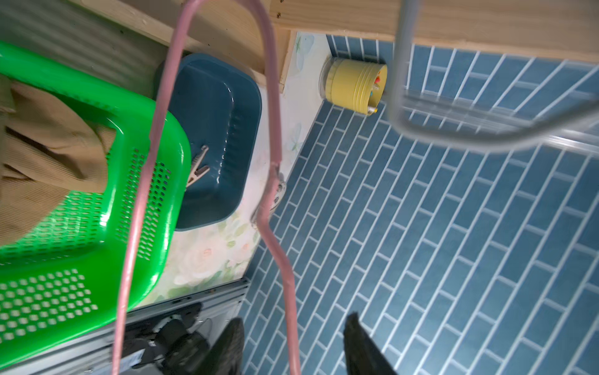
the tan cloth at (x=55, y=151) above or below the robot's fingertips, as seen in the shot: above
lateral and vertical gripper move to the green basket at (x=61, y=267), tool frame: left: 31.0 cm; down: 11.2 cm
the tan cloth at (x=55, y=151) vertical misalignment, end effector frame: up: 3.6 cm
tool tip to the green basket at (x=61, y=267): 36.3 cm
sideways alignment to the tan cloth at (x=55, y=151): left: 23.7 cm
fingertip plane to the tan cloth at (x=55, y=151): 14.6 cm
